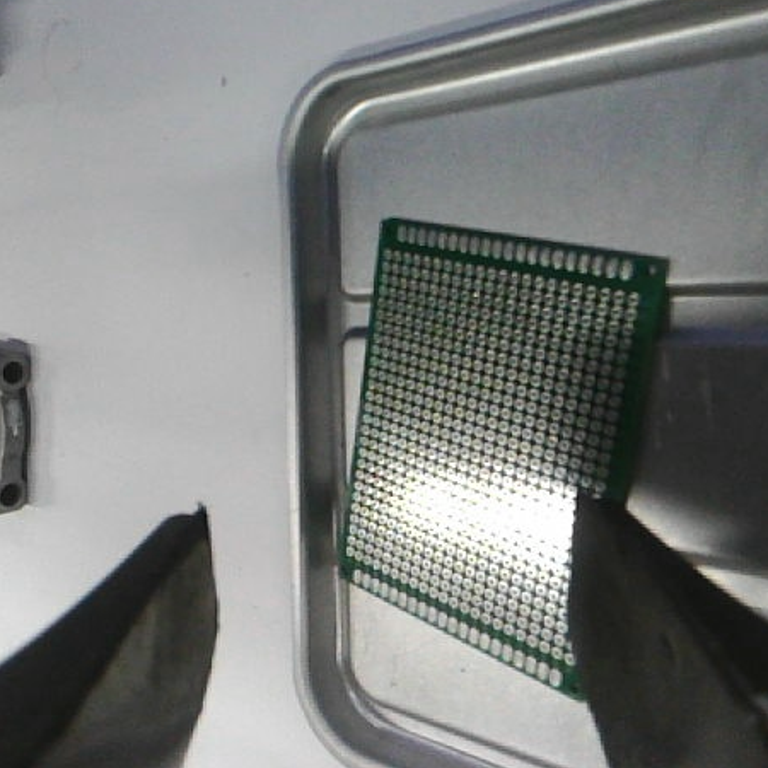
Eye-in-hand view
(1) How far off is the tray located at (722, 120) from the hand's fingertips? Answer in a sentence.
Solution: That's about 8.5 centimetres.
